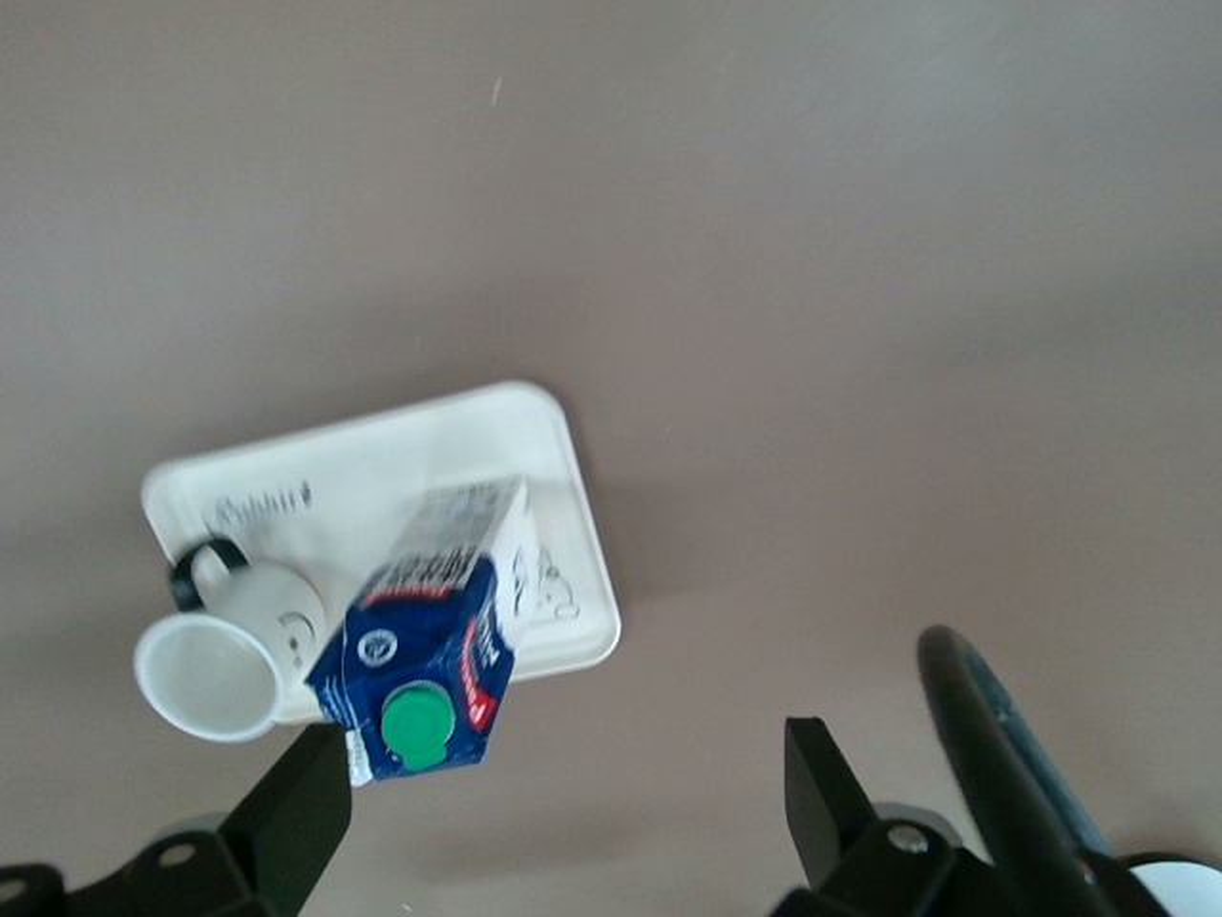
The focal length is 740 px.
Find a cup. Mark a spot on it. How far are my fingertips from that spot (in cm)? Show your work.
Where the fingertips would meet: at (566, 730), depth ≈ 16.4 cm
Cup: at (218, 667), depth ≈ 50.4 cm
Ahead = object depth - fingertip depth = 50.4 - 16.4 = 34.0 cm
Right of the fingertips ≈ -26.2 cm
Down from the fingertips ≈ 8.2 cm
Total distance = √(ahead² + right² + down²) = √(34.0² + (-26.2)² + 8.2²) = 43.7 cm
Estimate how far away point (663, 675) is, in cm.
57.0
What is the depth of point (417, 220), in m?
0.460
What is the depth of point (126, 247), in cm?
47.1
